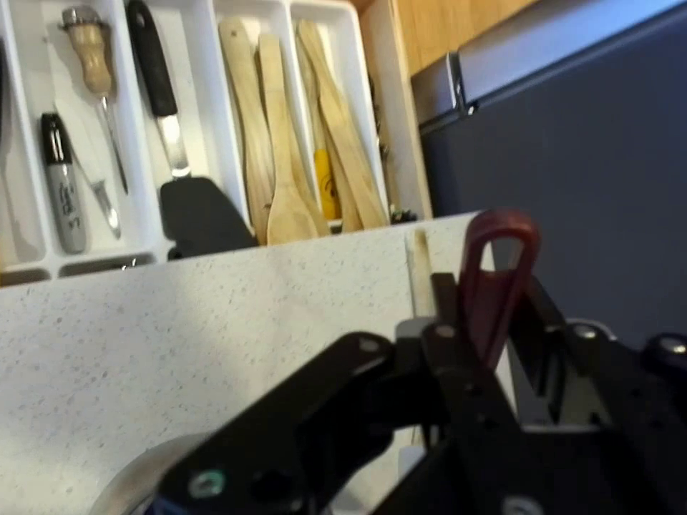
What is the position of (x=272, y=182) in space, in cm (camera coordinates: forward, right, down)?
(61.2, -8.1, -8.6)

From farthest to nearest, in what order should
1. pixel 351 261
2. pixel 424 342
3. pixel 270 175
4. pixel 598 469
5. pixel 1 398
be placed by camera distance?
pixel 270 175, pixel 351 261, pixel 1 398, pixel 424 342, pixel 598 469

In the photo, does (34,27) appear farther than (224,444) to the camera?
Yes

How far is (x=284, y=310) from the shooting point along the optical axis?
491 mm

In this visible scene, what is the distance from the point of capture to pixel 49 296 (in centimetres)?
40.4

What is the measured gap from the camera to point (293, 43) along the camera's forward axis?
2.126ft

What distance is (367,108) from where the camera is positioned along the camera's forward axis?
0.695 meters

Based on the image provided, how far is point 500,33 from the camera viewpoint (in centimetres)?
63.7

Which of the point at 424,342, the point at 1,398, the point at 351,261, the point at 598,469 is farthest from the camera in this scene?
the point at 351,261

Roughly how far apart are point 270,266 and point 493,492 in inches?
16.80

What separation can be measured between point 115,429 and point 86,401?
3.1 centimetres

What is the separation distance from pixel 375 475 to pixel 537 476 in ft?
1.626

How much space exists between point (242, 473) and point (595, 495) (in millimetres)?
56

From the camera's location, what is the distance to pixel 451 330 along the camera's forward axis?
129 millimetres

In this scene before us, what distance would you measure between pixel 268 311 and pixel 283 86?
301mm

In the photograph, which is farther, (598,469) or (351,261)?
(351,261)

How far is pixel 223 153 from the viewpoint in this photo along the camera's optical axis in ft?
1.987

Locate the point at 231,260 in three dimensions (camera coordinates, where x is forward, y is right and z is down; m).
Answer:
(0.471, -0.098, 0.002)

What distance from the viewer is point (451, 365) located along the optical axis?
0.371 ft

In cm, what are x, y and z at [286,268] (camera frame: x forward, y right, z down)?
(49.5, -5.2, 1.0)

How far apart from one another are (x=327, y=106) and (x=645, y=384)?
24.61 inches

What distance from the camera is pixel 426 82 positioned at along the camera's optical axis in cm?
72.0

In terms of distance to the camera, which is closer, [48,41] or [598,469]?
[598,469]
